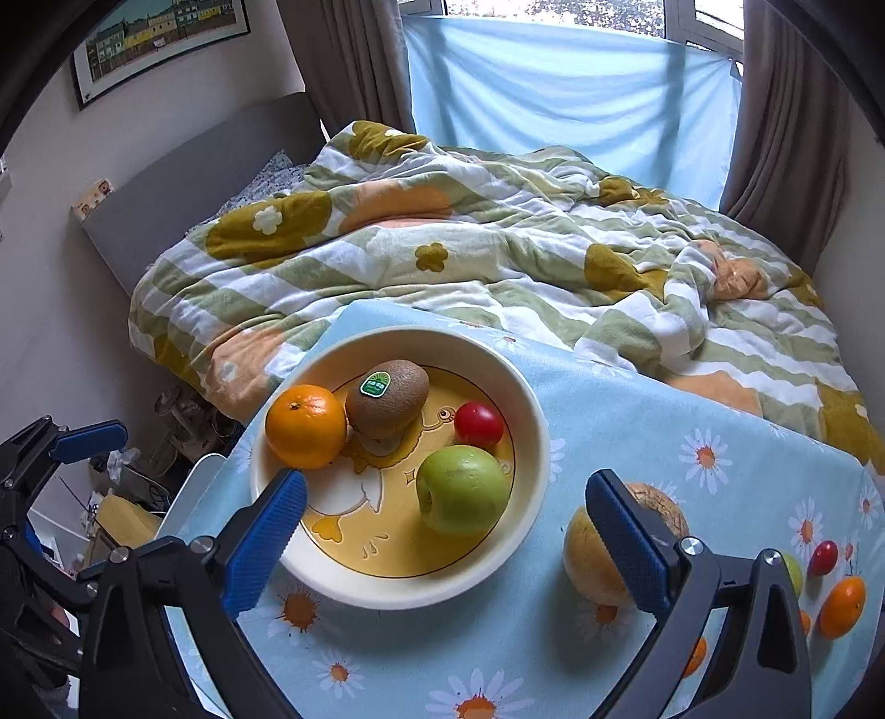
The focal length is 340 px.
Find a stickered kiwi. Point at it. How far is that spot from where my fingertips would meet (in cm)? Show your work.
Where the fingertips would meet: at (445, 472), depth ≈ 12.9 cm
Stickered kiwi: at (388, 397), depth ≈ 21.8 cm
Ahead = object depth - fingertip depth = 21.8 - 12.9 = 8.9 cm
Right of the fingertips ≈ -3.7 cm
Down from the fingertips ≈ -2.4 cm
Straight-line distance = √(ahead² + right² + down²) = √(8.9² + (-3.7)² + (-2.4)²) = 9.9 cm
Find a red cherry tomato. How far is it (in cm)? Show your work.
Pixel: (479, 425)
Edges: (454, 417), (504, 432)
Apparent span = √((504 - 454)² + (432 - 417)²) = 52 px
Real span ≈ 3.4 cm
Depth = focal length · real span / apparent span = 340 · 3.4 / 52 = 22.2 cm
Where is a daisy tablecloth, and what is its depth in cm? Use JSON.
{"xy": [664, 421], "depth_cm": 22.6}
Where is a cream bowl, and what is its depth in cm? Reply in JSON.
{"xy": [531, 421], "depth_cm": 20.7}
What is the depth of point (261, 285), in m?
0.648
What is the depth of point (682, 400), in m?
0.235
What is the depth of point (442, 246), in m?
0.631
